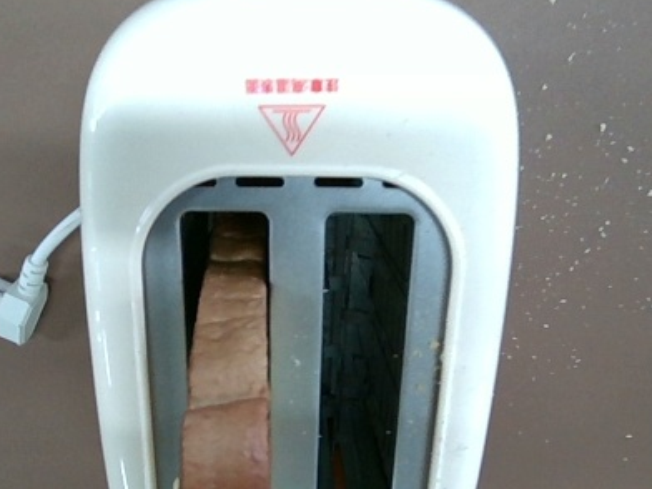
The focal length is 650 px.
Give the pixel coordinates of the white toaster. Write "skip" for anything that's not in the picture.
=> (300, 90)
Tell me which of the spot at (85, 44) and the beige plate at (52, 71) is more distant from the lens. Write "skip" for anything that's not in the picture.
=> skip
